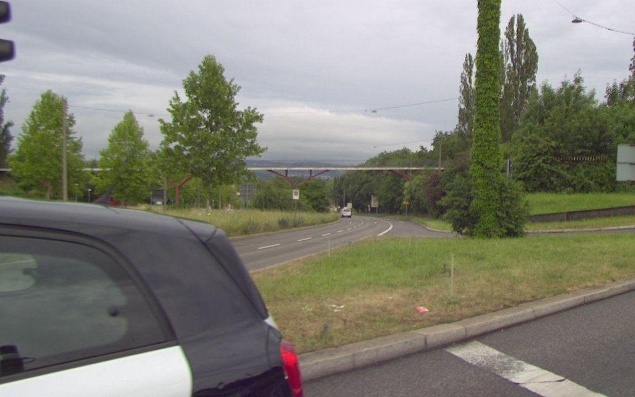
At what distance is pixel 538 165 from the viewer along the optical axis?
42701mm

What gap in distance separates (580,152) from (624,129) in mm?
3537

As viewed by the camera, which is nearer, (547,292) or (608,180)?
(547,292)

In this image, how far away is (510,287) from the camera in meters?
8.61

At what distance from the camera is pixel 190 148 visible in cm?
3789

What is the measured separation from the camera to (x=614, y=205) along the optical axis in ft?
110

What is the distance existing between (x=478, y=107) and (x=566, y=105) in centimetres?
2365

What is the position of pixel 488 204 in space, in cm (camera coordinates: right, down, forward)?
(689, 24, 2252)

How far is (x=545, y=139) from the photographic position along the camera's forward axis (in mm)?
42327

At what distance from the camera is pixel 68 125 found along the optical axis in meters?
60.6

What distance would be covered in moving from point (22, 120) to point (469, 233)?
50159 mm

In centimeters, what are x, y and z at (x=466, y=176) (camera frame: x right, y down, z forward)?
(636, -93, 2392)

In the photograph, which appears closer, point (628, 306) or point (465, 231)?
point (628, 306)

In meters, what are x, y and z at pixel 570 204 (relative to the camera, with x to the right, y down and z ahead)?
(16.27, 0.38, 35.49)

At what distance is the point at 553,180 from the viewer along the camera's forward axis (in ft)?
140

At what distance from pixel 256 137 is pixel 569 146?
76.6 ft

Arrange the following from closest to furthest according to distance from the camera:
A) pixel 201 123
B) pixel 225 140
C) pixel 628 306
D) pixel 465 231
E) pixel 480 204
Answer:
pixel 628 306
pixel 480 204
pixel 465 231
pixel 225 140
pixel 201 123

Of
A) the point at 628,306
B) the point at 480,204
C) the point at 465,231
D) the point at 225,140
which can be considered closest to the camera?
the point at 628,306

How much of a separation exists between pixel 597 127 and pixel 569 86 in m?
6.31

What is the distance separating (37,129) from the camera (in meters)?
56.0

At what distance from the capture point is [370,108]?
5202 cm

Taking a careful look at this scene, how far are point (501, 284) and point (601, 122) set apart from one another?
38.0 metres

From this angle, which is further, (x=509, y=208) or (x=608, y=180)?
(x=608, y=180)
